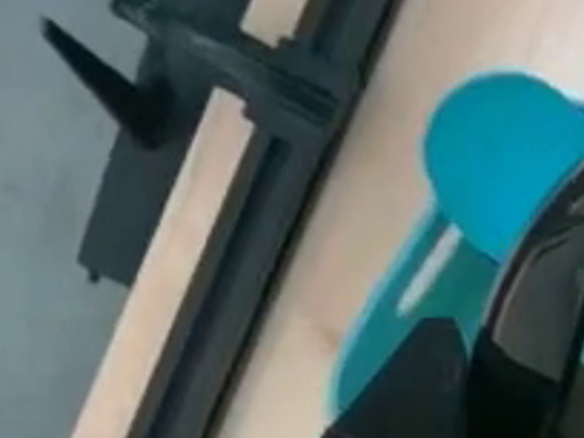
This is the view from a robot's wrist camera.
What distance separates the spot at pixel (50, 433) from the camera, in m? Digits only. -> 1.393
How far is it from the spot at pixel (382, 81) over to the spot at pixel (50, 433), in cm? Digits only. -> 123.3
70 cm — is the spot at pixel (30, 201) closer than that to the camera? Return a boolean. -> false
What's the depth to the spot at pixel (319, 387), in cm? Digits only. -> 27.7
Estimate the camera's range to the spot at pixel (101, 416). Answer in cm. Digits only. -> 30.4
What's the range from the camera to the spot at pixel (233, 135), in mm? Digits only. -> 274
